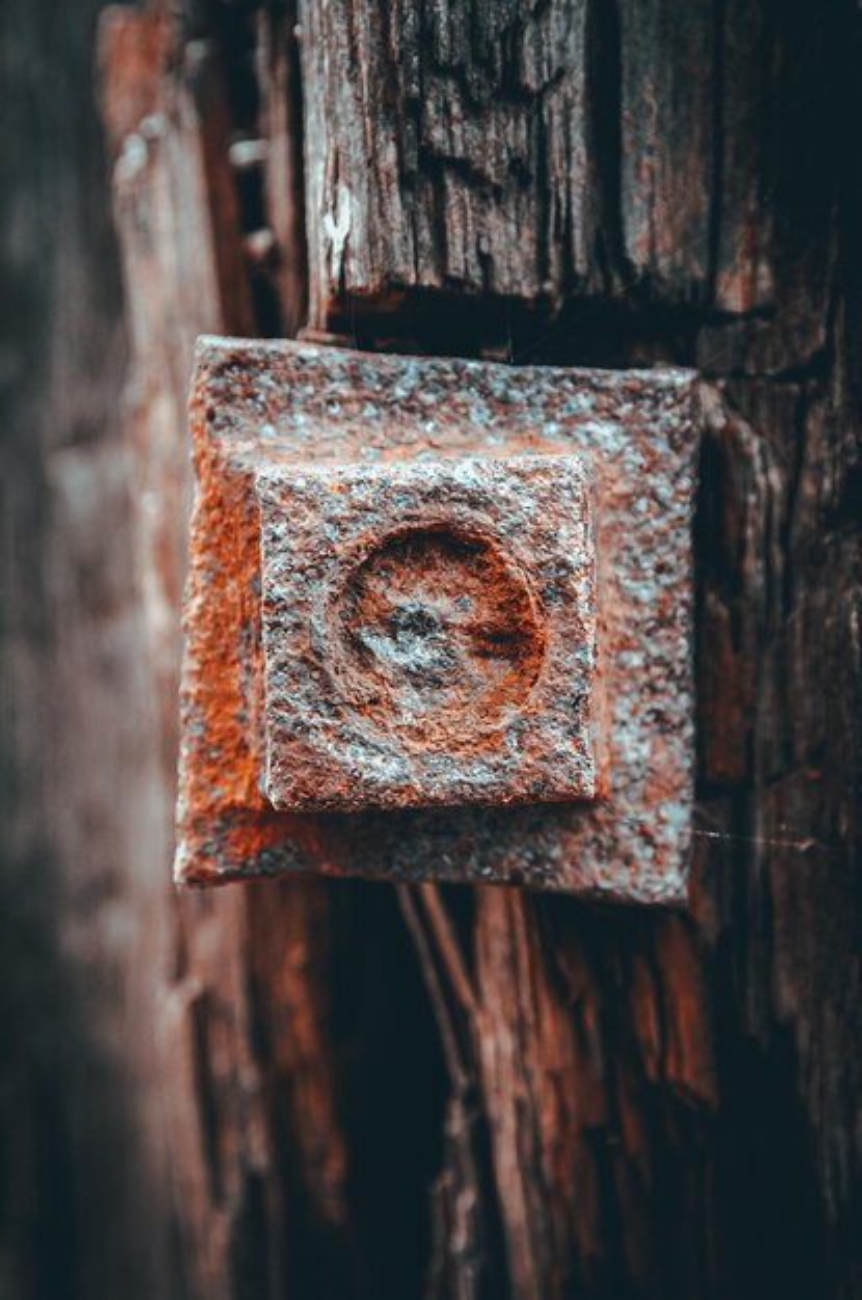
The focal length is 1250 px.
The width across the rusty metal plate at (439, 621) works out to 3.1 in.
